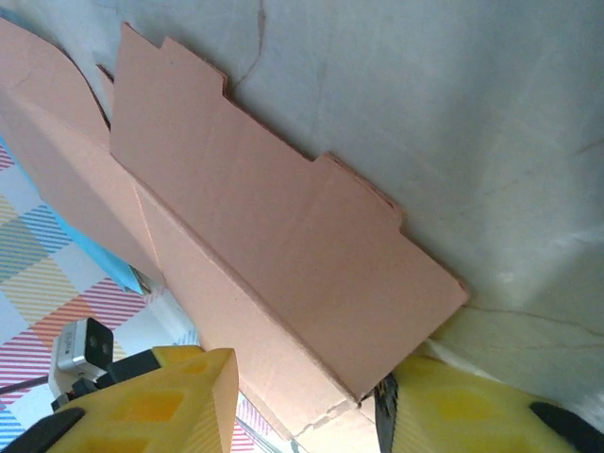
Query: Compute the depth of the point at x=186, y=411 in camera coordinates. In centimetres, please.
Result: 6cm
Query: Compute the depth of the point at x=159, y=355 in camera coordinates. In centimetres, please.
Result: 28cm
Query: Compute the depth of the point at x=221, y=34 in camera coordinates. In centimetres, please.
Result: 7cm
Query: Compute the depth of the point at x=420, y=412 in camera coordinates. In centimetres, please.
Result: 6cm
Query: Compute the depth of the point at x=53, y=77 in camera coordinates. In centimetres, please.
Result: 16cm
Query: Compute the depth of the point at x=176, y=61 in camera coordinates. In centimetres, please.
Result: 8cm
